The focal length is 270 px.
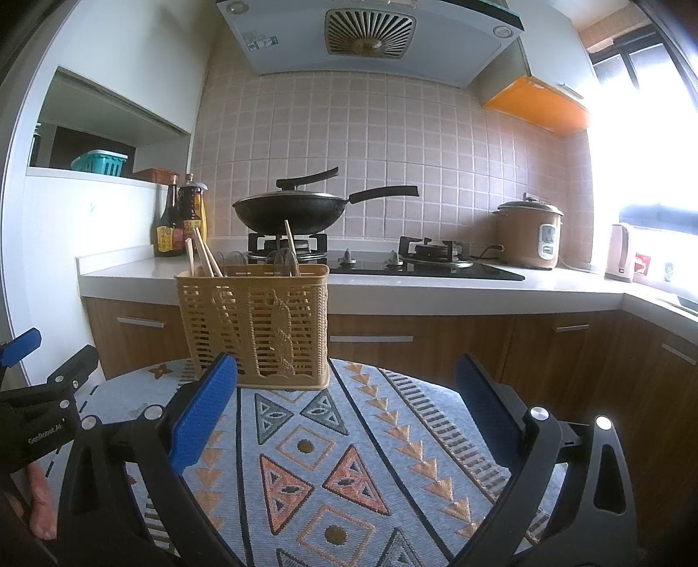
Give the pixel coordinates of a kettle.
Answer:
[620,250]

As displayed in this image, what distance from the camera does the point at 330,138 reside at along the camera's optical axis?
0.909 m

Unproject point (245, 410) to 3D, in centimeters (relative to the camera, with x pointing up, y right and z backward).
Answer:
(-14.2, -11.5, -26.4)

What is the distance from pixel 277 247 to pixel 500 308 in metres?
0.527

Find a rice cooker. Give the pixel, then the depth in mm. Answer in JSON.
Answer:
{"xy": [530, 233], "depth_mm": 766}

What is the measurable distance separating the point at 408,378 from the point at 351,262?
27.8cm

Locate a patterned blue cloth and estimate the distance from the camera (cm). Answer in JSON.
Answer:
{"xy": [332, 458], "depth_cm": 20.8}

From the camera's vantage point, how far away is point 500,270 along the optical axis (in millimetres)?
604

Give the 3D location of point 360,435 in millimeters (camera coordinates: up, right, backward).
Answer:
(-151, 13, -239)

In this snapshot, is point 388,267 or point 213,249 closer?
point 388,267

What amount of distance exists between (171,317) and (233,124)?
0.844 m

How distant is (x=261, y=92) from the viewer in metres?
0.847

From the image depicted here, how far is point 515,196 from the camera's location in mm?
970

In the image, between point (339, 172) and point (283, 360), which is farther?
point (339, 172)

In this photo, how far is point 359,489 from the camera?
173mm

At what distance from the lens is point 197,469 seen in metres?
0.169

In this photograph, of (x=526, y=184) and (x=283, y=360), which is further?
(x=526, y=184)

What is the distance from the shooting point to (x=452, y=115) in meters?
0.895

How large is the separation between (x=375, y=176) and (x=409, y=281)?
0.630 meters

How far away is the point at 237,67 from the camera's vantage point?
806 mm
